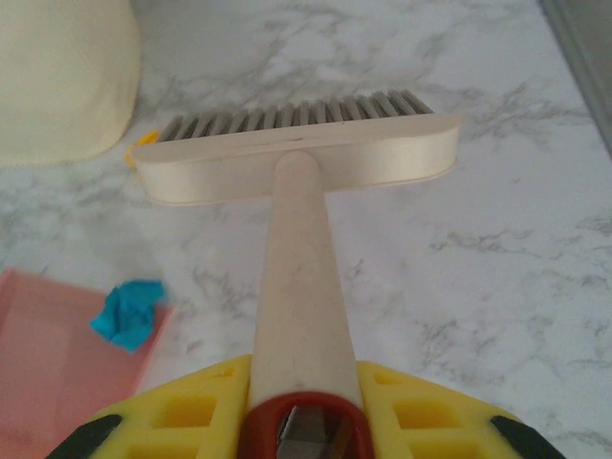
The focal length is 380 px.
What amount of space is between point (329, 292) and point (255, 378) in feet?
0.092

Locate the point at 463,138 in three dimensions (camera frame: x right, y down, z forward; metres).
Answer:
(0.157, -0.094, 0.372)

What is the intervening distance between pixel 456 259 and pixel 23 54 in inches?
14.02

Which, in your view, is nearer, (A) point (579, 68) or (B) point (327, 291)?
(B) point (327, 291)

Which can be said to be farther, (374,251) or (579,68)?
(579,68)

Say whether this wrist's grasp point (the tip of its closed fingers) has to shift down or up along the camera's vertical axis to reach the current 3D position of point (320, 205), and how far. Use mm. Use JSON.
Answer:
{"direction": "up", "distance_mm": 46}

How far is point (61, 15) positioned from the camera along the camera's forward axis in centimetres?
24.5

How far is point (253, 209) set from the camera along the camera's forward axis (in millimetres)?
344

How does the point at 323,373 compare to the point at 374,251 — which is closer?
the point at 323,373

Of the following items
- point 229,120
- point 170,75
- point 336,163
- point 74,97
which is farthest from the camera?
point 170,75

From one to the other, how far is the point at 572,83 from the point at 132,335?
0.494 m

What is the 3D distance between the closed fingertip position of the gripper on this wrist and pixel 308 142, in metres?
0.104

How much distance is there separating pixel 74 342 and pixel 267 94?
286mm

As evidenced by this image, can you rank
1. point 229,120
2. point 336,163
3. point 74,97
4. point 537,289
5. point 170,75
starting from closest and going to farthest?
1. point 336,163
2. point 229,120
3. point 74,97
4. point 537,289
5. point 170,75

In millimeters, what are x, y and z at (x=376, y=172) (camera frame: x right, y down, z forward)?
(32, -27, 172)

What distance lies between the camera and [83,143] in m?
0.335

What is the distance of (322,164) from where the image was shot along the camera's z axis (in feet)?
0.553

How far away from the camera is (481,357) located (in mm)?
308

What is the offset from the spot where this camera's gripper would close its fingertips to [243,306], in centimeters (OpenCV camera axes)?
(-5.3, 2.6, 22.3)

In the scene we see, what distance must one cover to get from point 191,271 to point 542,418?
1.013 ft

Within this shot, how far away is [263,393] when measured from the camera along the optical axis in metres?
0.073

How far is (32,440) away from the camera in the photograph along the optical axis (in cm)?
28.1

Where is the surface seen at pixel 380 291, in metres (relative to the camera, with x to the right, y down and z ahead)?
(0.064, 0.050, 0.323)

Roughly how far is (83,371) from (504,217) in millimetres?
385

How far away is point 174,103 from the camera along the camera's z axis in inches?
14.86

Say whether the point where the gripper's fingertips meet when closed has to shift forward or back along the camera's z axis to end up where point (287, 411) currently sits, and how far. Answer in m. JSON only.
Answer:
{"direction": "back", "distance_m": 0.022}

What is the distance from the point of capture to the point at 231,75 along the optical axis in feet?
1.279
